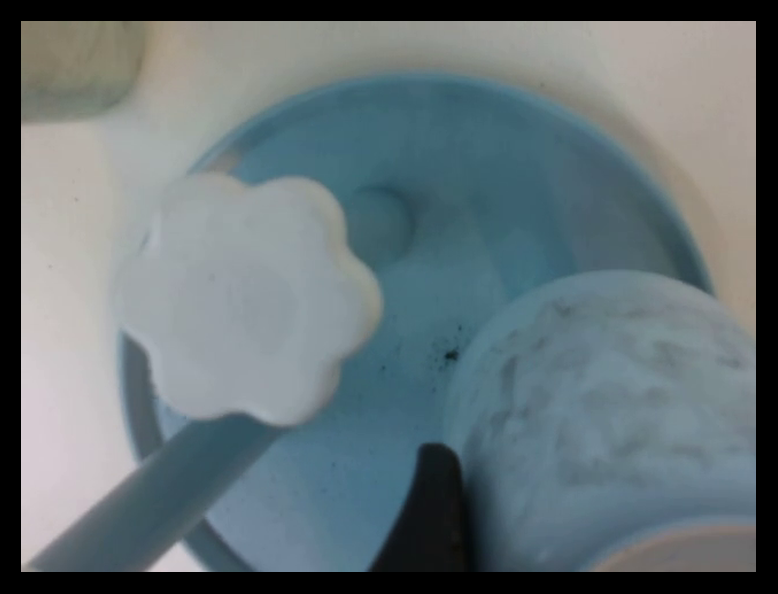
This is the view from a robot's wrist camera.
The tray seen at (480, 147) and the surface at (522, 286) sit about 4.4 centimetres from each other.
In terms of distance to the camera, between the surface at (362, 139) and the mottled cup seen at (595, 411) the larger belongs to the surface at (362, 139).
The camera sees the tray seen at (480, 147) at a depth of 20.9 centimetres.
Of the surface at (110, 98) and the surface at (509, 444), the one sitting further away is the surface at (110, 98).
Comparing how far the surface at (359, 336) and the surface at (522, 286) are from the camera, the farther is the surface at (522, 286).
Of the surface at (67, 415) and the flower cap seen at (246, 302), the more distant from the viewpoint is the surface at (67, 415).
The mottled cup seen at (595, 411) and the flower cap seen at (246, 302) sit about 4.6 centimetres from each other.
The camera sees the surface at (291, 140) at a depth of 21.7 centimetres.
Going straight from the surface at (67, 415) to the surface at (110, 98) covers 11.0 centimetres.
